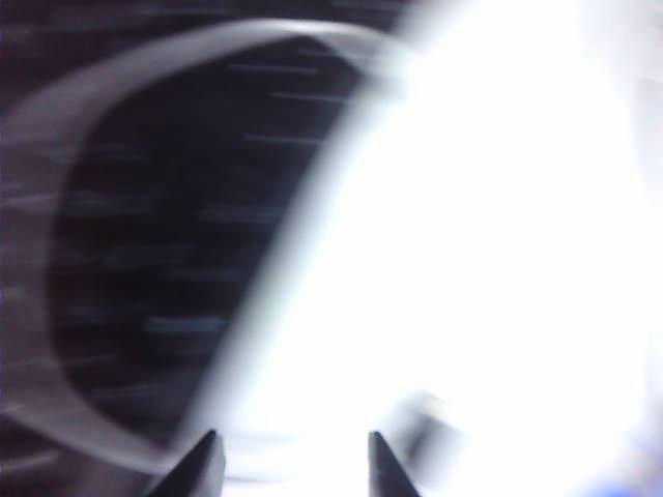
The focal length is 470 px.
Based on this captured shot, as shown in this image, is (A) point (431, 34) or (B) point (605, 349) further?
(B) point (605, 349)

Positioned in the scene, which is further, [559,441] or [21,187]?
[559,441]

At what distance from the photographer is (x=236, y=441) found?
203mm

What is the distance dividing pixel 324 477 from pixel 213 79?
176 mm

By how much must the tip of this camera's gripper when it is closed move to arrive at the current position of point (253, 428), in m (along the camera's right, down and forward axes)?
(-0.029, 0.040, 0.110)

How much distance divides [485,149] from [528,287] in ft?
0.241

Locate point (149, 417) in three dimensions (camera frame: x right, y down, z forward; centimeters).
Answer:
(-6.8, 6.0, 16.8)

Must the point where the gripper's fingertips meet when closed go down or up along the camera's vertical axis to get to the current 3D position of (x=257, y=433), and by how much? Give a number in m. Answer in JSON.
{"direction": "down", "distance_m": 0.042}

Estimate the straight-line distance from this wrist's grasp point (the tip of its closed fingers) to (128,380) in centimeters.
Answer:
9.5

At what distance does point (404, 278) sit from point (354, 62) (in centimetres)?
9.9

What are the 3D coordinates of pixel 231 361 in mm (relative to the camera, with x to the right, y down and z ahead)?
(-41, 42, 176)

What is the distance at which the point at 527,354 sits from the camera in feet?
0.793

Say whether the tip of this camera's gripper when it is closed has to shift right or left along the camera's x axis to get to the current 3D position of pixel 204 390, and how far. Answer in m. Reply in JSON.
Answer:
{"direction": "left", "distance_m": 0.041}

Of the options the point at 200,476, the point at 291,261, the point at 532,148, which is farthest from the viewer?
the point at 532,148

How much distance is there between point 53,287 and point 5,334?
2.1 centimetres

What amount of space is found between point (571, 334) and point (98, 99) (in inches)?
9.47

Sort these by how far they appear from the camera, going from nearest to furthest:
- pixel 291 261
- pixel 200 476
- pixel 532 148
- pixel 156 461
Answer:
pixel 200 476, pixel 156 461, pixel 291 261, pixel 532 148

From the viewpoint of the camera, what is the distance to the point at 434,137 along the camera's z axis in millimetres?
224

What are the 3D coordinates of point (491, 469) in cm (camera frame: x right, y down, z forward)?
(7.6, 11.0, 23.7)

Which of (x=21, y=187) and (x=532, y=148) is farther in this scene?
(x=532, y=148)

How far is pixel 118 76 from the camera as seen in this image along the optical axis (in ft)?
0.512

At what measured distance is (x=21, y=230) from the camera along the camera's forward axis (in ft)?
0.495

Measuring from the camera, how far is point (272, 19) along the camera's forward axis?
0.168 metres

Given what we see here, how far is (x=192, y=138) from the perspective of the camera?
0.163m

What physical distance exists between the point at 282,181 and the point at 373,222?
2.28 inches

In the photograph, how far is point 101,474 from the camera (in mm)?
165

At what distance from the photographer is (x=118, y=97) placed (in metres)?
0.156
